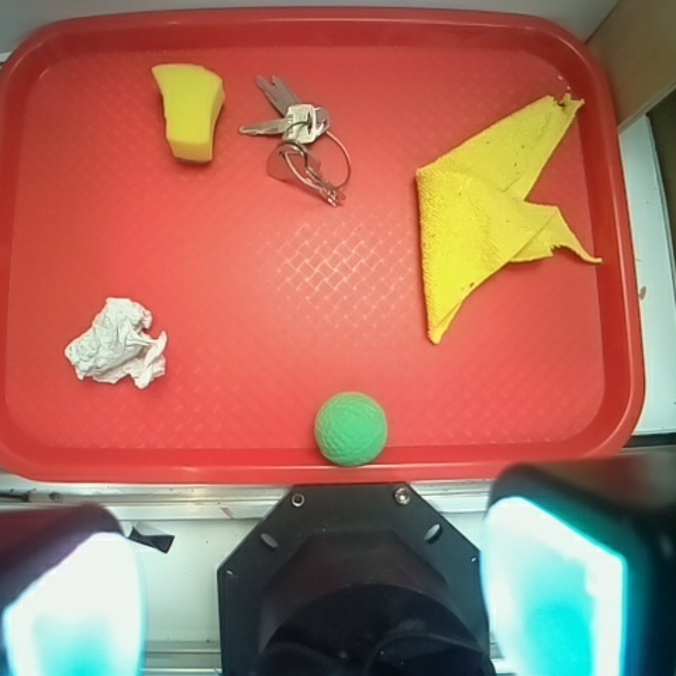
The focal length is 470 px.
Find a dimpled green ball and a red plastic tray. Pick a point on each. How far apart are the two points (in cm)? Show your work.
Dimpled green ball: at (351, 427), depth ≈ 28.3 cm
Red plastic tray: at (310, 451), depth ≈ 30.7 cm
Gap in the image plane ≈ 3.2 cm
Depth gap = 30.7 − 28.3 = 2.4 cm
Total distance = √(gap in the image plane² + depth gap²) = √(3.2² + 2.4²) = 4.0 cm
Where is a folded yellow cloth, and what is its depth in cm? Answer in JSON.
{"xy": [487, 211], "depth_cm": 32.1}
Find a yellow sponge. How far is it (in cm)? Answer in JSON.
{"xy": [188, 110], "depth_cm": 31.1}
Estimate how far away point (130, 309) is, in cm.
30.7
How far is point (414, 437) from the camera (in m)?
0.316
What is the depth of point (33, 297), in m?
0.319
